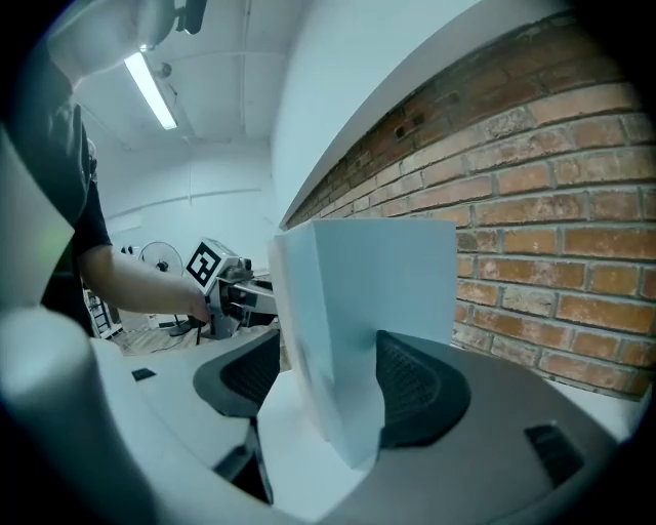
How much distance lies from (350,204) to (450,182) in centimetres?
47.6

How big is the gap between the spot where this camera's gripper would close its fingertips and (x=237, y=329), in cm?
19.3

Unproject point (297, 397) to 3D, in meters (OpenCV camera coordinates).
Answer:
(-0.063, 0.293, 0.257)

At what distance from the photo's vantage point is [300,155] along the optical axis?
0.853 meters

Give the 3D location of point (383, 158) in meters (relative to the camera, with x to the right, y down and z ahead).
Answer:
(0.197, -0.351, 0.472)

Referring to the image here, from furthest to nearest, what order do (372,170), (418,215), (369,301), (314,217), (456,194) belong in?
(314,217)
(372,170)
(418,215)
(456,194)
(369,301)

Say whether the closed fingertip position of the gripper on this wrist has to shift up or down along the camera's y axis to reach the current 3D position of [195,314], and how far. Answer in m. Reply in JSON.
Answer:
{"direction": "down", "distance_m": 0.043}

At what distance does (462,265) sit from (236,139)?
3.420m

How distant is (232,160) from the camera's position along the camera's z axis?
84.42 inches

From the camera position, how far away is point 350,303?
0.270 ft

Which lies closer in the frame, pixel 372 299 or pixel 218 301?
pixel 372 299

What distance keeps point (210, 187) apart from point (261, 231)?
115.6 cm

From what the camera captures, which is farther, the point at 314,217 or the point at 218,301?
the point at 314,217

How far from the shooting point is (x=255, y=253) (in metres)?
2.413

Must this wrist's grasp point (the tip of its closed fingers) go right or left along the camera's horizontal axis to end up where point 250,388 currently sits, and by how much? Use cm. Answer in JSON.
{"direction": "left", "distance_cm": 3.0}

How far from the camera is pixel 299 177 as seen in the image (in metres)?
0.938

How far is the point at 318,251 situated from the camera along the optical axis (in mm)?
75

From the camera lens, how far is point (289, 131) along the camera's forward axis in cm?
104.1

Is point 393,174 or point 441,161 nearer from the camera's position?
point 441,161

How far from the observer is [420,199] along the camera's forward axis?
1.254ft

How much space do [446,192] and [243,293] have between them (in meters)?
0.474

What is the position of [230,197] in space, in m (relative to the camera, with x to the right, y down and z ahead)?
(-1.607, -0.998, 2.200)

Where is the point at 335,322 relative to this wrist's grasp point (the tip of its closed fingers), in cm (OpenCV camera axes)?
(1.1, -1.8, -2.7)

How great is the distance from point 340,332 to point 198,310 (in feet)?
0.849

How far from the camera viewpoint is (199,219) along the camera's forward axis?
200.8cm

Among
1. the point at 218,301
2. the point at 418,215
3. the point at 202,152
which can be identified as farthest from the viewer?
the point at 202,152

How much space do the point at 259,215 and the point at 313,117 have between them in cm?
211.5
